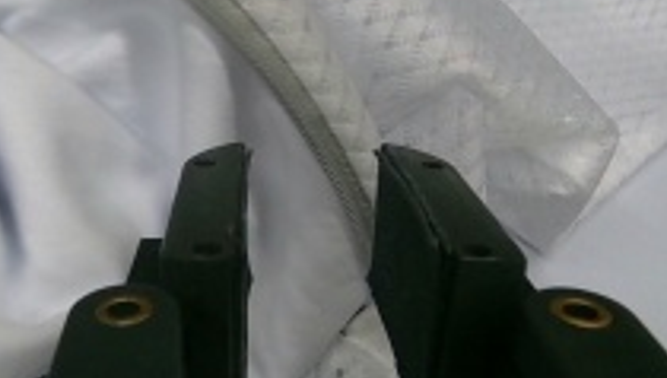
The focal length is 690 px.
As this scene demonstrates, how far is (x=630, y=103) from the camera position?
26.8cm

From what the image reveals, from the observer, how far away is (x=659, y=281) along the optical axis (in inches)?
9.63

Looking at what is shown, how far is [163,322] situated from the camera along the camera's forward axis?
68mm

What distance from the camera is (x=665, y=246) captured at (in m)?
0.250

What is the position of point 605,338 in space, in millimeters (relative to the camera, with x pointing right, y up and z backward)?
(26, -14, -69)

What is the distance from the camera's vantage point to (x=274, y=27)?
121 millimetres

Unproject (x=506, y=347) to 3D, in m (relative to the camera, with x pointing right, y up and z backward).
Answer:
(0.018, -0.017, -0.078)

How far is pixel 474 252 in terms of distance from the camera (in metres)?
0.080

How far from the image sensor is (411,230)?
0.090m

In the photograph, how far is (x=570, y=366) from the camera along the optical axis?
0.064m

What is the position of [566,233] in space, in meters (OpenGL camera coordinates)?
(0.076, -0.015, -0.239)

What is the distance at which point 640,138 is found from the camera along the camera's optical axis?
0.263 metres
